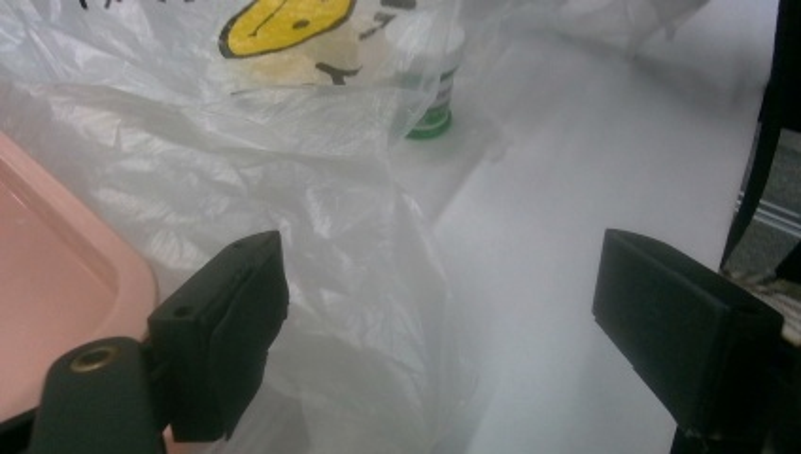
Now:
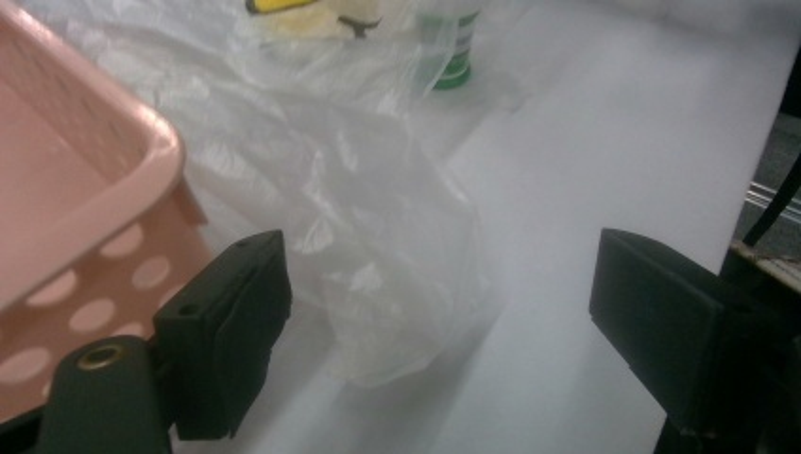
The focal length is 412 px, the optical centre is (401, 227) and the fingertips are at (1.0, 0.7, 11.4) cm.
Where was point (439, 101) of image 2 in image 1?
[420, 152]
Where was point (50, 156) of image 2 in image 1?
[17, 226]
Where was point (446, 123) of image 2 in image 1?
[429, 177]
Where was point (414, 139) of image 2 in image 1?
[397, 185]
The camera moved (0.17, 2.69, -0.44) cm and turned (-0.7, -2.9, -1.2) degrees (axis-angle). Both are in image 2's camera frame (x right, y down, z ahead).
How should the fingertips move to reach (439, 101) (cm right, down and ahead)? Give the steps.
Match in image 1: (420, 152)
Lens distortion: small
Corrected for the turn = (420, 152) rotated by (0.7, 2.9, 1.2) degrees = (443, 147)
Parallax in y = 147 - 101 = 46 px
Pixels from centre = 147 - 227 = -80 px
Depth = (focal length * move down - pixels from centre * move ahead) / parallax = (412 * 2.69 - (-80) * (-0.44)) / 46 = (1108.28 - 35.2) / 46 = 1073.08 / 46 = 23.3 cm
Right of the camera = (x - centre x) * depth / focal length = (439 - 401) * 23.3 / 412 = 2.1 cm
Down from the camera = (y - centre y) * depth / focal length = (101 - 227) * 23.3 / 412 = -7.1 cm
From the fingertips = (right, down, depth) - fingertips = (2.1, -7.1, 23.3) - (1.0, 0.7, 11.4) = (1.1, -7.8, 11.9) cm
Between the fingers? no
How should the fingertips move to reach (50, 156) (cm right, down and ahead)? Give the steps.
Match in image 1: (17, 226)
Lens distortion: small
Corrected for the turn = (17, 226) rotated by (0.7, 2.9, 1.2) degrees = (54, 214)
Parallax in y = 214 - 156 = 58 px
Pixels from centre = 214 - 227 = -13 px
Depth = (focal length * move down - pixels from centre * move ahead) / parallax = (412 * 2.69 - (-13) * (-0.44)) / 58 = (1108.28 - 5.72) / 58 = 1102.56 / 58 = 19.0 cm
Right of the camera ≈ -16.4 cm
Down from the camera ≈ -3.3 cm
From the fingertips = (right, down, depth) - fingertips = (-16.4, -3.3, 19.0) - (1.0, 0.7, 11.4) = (-17.4, -4.0, 7.6) cm
Between the fingers? no
